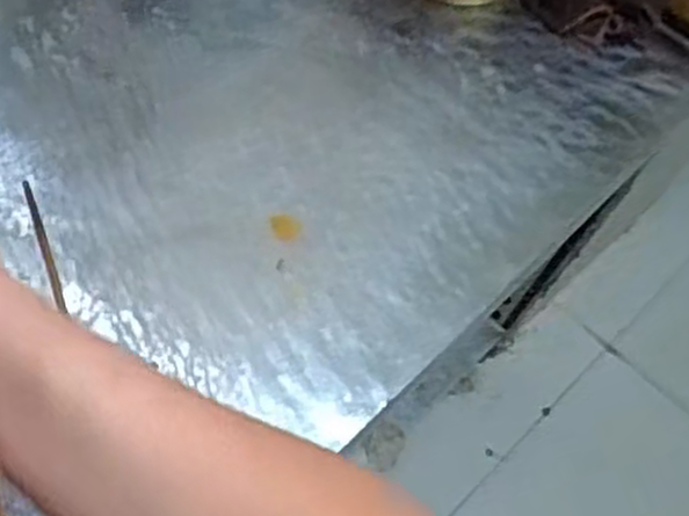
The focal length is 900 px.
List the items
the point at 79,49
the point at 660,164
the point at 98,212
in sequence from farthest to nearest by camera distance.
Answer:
the point at 660,164 → the point at 79,49 → the point at 98,212

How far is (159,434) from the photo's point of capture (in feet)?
1.161

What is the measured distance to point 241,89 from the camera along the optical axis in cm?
92.7

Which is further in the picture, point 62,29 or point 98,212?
point 62,29

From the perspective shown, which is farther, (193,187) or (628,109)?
(628,109)

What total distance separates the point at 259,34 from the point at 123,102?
0.174 metres

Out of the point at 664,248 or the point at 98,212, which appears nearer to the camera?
the point at 98,212

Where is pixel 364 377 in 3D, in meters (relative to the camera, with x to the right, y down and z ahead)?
(0.016, 0.103, 0.778)

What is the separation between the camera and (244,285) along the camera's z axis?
79.9cm

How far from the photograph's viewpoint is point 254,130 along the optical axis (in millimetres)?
900

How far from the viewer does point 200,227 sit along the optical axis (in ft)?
2.723

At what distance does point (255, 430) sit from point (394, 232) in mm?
511

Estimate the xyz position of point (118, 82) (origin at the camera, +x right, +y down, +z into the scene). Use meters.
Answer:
(-0.231, -0.179, 0.905)

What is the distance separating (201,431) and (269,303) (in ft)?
1.428

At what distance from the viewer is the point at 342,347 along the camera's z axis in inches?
31.08

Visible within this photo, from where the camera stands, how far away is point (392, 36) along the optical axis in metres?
0.989

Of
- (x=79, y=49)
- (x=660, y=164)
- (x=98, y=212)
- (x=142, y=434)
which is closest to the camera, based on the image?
(x=142, y=434)

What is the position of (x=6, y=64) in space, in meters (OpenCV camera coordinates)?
(-0.341, -0.196, 0.881)

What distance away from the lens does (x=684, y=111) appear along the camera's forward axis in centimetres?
103.3

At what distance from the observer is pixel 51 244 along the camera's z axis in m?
0.793

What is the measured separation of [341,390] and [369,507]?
407mm

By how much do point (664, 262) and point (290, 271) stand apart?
1352 millimetres

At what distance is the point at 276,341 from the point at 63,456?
43.2 cm
